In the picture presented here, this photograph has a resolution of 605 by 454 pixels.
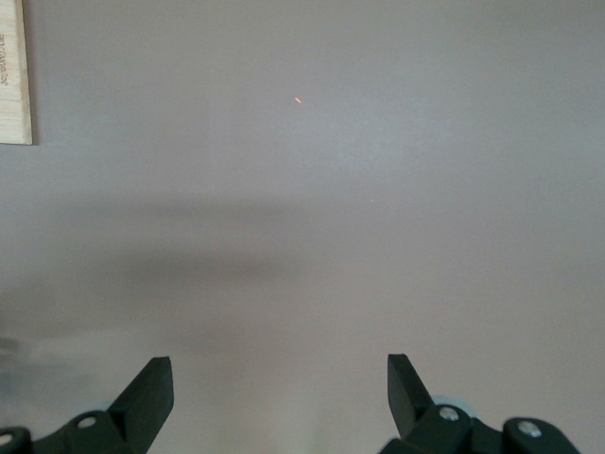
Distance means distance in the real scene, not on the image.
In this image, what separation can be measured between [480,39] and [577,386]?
619mm

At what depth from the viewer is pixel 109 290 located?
612 millimetres

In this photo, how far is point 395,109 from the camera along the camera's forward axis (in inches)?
22.28

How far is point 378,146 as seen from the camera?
0.575m

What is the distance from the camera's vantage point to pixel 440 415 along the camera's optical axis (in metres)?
0.104

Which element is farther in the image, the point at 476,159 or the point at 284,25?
the point at 476,159

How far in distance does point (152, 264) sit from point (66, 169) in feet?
0.658

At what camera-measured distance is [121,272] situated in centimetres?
60.7

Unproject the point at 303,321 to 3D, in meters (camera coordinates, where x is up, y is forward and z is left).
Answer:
(-0.158, 0.624, 0.001)

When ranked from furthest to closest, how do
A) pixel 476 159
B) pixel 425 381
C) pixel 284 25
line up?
pixel 425 381, pixel 476 159, pixel 284 25

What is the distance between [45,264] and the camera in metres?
0.603

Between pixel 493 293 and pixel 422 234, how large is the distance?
16.5 centimetres

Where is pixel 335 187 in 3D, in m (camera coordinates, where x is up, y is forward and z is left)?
(0.065, 0.586, -0.048)

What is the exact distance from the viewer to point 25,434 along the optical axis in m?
0.098

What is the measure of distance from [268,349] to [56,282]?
1.231 feet

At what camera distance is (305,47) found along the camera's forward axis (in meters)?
0.550

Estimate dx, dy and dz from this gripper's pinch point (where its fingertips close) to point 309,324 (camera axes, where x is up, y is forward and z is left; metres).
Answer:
(-0.105, 0.461, -0.019)

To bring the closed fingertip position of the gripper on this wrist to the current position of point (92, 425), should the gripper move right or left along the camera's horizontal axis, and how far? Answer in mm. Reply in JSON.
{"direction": "left", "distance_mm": 49}

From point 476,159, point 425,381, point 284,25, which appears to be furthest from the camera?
point 425,381

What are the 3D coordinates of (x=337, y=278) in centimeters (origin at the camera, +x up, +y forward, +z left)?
(-8.3, 61.2, -5.5)

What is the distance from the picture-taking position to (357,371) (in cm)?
64.1

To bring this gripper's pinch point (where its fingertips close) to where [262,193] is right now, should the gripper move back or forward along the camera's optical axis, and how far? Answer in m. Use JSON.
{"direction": "forward", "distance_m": 0.423}

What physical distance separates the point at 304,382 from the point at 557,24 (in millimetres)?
699

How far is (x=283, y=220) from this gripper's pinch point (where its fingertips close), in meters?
0.437

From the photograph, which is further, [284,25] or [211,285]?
[211,285]

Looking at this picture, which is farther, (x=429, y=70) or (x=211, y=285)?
(x=211, y=285)

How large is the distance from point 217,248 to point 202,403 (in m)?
0.287
